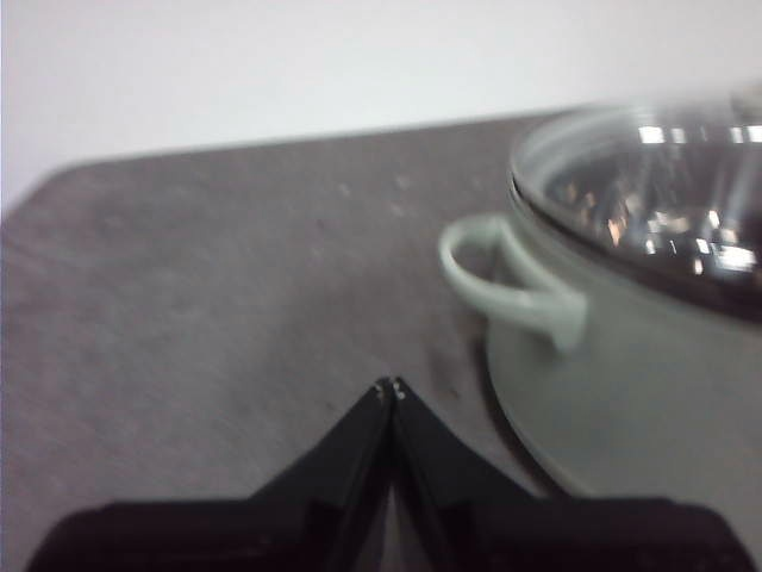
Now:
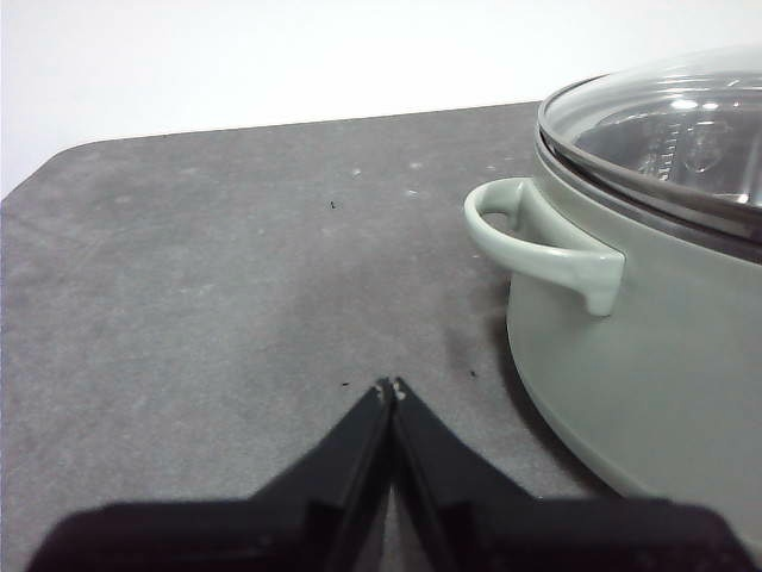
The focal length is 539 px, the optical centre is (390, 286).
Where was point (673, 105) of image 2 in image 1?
[643, 136]
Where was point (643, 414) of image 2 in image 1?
[609, 443]
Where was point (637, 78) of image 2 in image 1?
[608, 110]
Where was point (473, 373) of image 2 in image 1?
[455, 393]
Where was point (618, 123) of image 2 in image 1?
[590, 155]
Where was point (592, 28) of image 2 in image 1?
[575, 44]
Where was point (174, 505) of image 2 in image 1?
on the gripper
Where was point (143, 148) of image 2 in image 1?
[134, 166]
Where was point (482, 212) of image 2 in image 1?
[456, 250]
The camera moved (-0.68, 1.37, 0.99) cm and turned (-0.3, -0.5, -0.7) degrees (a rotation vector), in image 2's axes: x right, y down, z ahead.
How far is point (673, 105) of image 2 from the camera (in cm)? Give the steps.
Same point in image 1: (643, 136)
Lens distortion: small
Corrected for the turn = (643, 136) rotated by (0.3, 0.5, 0.7) degrees = (651, 135)
Disparity in y = 135 − 105 = 30 px
Pixels from centre = 135 − 286 = -151 px
Depth = (focal length × move down − pixels from centre × move ahead) / disparity = (539 × 1.37 − (-151) × 0.99) / 30 = (738.43 − (-149.49)) / 30 = 887.92 / 30 = 29.6 cm
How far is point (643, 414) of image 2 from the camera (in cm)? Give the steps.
Same point in image 1: (609, 443)
Lens distortion: small
Corrected for the turn = (609, 443) rotated by (0.3, 0.5, 0.7) degrees = (612, 443)
Disparity in x = 612 − 643 = -31 px
Pixels from centre = 612 − 390 = 222 px
Depth = (focal length × move right − pixels from centre × move ahead) / disparity = (539 × (-0.68) − 222 × 0.99) / (-31) = (-366.52 − 219.78) / (-31) = -586.3 / (-31) = 18.9 cm
